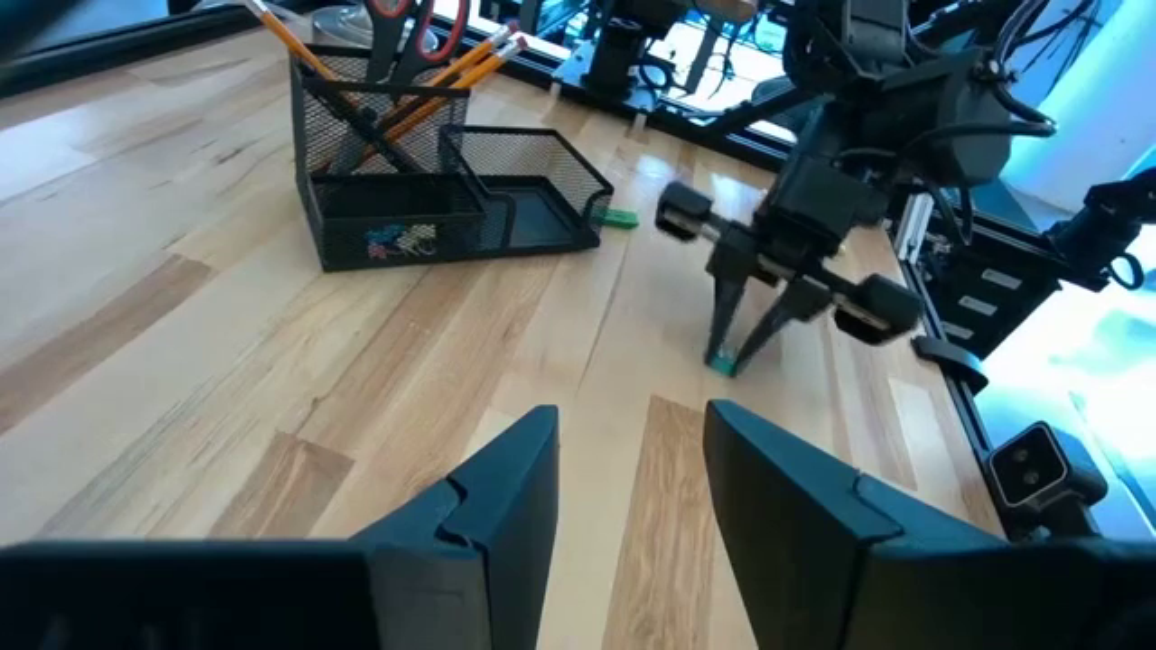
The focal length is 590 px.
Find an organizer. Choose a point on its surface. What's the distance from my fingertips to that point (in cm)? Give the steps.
Where the fingertips would meet: at (636, 432), depth ≈ 11.0 cm
Organizer: at (443, 192), depth ≈ 42.9 cm
Ahead = object depth - fingertip depth = 42.9 - 11.0 = 31.9 cm
Right of the fingertips ≈ -11.2 cm
Down from the fingertips ≈ -12.0 cm
Straight-line distance = √(ahead² + right² + down²) = √(31.9² + (-11.2)² + (-12.0)²) = 35.9 cm
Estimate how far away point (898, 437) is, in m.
0.397
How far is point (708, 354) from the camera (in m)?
0.398
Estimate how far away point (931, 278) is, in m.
0.748
